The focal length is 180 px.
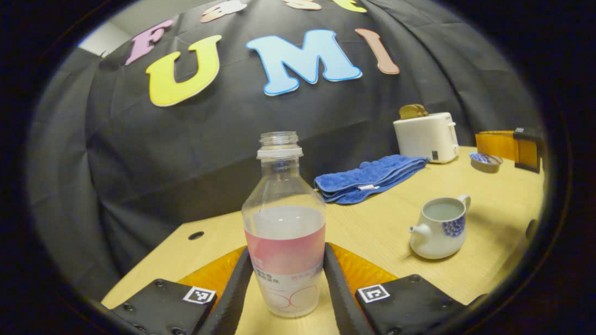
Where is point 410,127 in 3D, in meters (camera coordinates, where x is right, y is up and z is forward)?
(0.397, 0.158, 0.504)

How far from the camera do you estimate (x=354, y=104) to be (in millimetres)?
549

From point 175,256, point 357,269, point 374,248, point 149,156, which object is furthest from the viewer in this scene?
point 149,156

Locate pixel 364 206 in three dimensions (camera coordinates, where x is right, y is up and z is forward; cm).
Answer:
(16.0, -10.2, 38.3)

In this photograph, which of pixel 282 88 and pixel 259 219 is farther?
pixel 282 88

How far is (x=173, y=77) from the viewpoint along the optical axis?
451mm

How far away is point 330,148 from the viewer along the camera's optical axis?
1.855 ft

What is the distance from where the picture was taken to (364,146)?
1.907 ft

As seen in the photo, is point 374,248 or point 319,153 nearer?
point 374,248

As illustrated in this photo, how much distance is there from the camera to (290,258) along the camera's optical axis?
3.69 inches

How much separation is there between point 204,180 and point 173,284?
53.3cm

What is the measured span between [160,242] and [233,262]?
735mm

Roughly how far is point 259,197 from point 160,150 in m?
0.601

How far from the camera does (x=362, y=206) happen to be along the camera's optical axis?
0.383 metres

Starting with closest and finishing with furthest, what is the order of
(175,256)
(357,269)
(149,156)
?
(357,269), (175,256), (149,156)

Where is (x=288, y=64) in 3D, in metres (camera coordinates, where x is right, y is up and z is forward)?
(-0.022, 0.396, 0.498)

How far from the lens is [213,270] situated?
0.082 metres

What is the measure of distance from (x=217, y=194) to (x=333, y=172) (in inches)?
15.88

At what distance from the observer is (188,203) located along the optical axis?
530 mm

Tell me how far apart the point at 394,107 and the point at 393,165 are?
0.280 meters

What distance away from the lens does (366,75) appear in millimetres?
543

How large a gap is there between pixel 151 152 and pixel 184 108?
0.226 metres

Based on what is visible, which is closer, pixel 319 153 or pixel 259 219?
pixel 259 219
